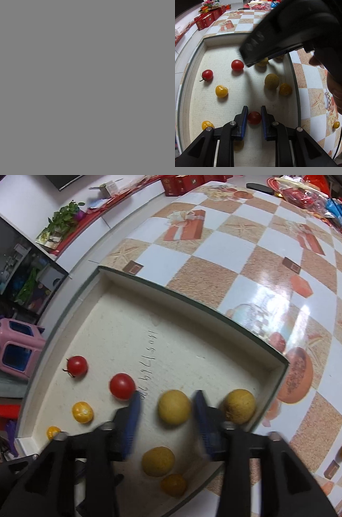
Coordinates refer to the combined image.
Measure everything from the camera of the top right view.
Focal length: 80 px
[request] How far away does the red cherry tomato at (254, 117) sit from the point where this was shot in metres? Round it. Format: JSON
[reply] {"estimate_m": 0.10}
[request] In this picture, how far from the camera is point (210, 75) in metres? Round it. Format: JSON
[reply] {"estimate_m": 0.13}
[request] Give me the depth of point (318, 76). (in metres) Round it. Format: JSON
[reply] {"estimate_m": 0.17}
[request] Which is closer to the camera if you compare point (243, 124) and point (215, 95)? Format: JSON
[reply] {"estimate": "point (243, 124)"}
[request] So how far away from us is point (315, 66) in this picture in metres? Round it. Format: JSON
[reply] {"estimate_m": 0.19}
